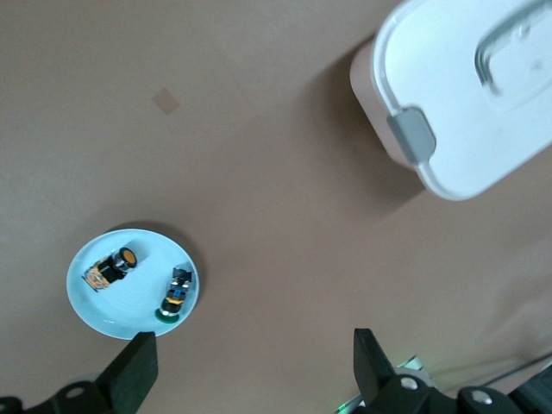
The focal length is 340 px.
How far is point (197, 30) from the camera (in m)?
0.435
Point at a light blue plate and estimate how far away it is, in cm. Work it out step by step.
Pixel: (119, 310)
Opposite edges: (66, 284), (198, 284)
Size in pixels = 198 - 66 = 132 px
True size ≈ 18.8 cm
Distance from the camera = focal length · true size / size in pixels = 340 · 18.8 / 132 = 48.4 cm
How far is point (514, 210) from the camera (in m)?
0.611
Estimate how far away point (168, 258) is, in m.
0.509
